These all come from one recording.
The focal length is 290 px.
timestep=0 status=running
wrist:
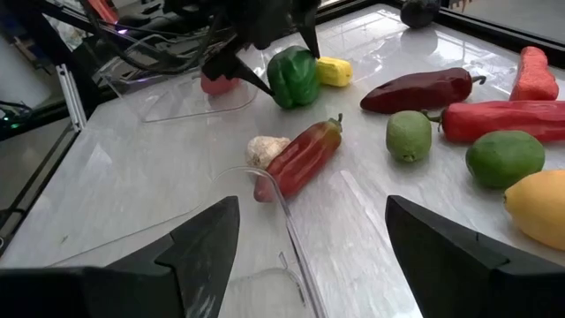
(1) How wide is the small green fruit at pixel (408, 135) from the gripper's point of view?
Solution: Around 4.2 cm across.
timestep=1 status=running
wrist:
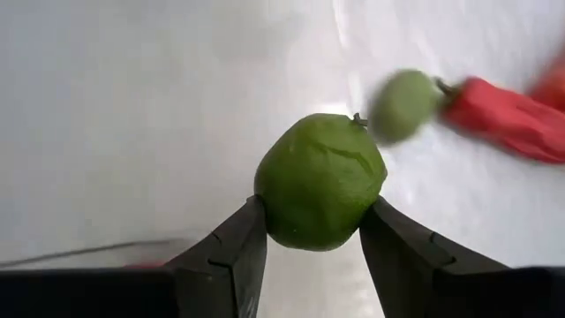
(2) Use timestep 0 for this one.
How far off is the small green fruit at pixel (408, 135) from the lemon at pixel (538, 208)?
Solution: Around 11.5 cm, point to point.
